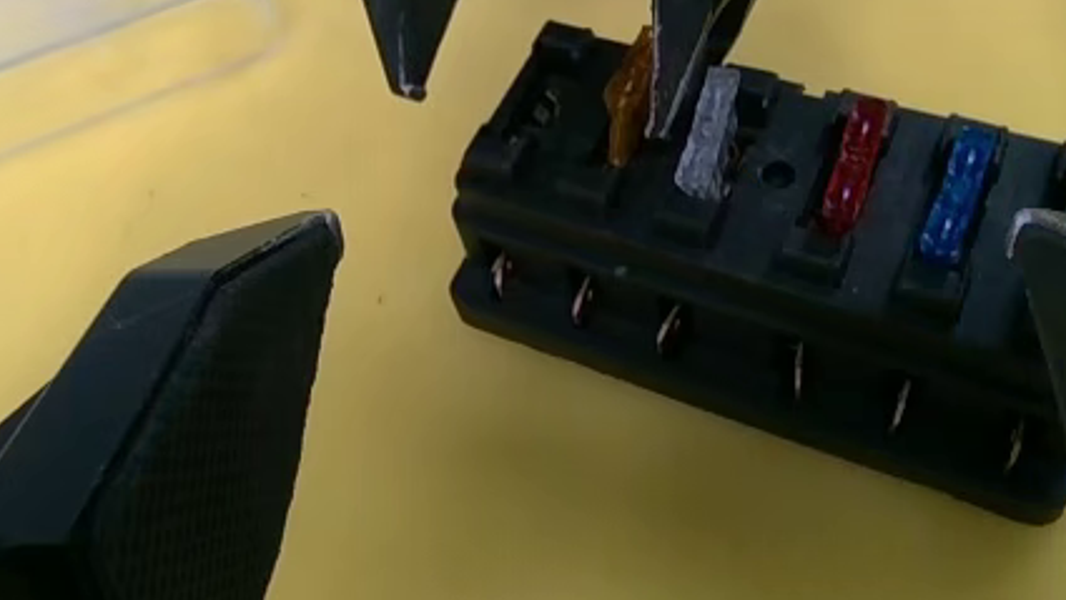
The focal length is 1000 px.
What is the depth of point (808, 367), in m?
0.14
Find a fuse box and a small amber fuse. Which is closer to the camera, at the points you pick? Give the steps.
Fuse box: at (828, 317), depth ~ 13.3 cm
Small amber fuse: at (628, 86), depth ~ 15.4 cm
Comparison: 13.3 < 15.4
Closer to the camera: fuse box
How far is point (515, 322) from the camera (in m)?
0.17
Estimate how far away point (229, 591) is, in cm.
7.4
